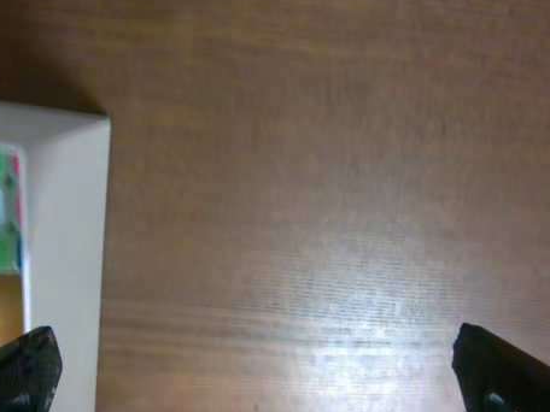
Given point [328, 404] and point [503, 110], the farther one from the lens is point [328, 404].
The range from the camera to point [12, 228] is 14.2 centimeters.
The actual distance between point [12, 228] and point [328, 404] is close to 21.6 centimeters.
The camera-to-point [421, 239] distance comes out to 23.3 centimeters.
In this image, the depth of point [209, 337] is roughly 23.3 centimeters.
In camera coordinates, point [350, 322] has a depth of 24.3 centimeters.
